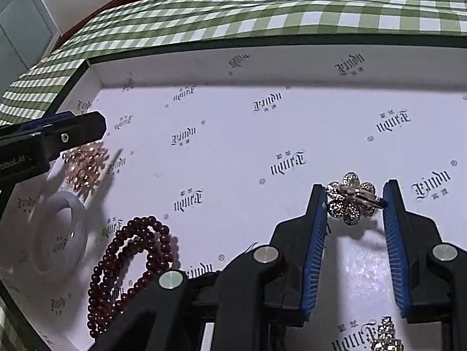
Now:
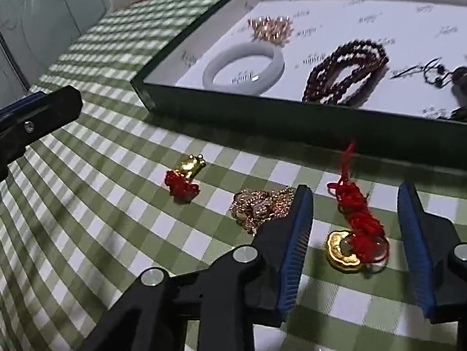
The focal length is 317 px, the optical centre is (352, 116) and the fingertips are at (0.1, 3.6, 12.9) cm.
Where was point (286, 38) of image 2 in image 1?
[97, 179]
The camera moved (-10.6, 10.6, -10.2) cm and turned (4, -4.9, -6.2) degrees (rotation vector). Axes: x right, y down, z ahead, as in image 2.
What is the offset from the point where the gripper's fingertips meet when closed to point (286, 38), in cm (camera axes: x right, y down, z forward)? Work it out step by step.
Match in image 1: (97, 179)
Lens distortion: too large to triangulate
Depth ≈ 28.1 cm
Right of the camera ≈ -6.1 cm
Down from the camera ≈ -7.1 cm
From the fingertips = (right, down, depth) - fingertips = (-6.1, -7.1, 28.1) - (0.1, 3.6, 12.9) = (-6.2, -10.7, 15.2) cm
Between the fingers? no
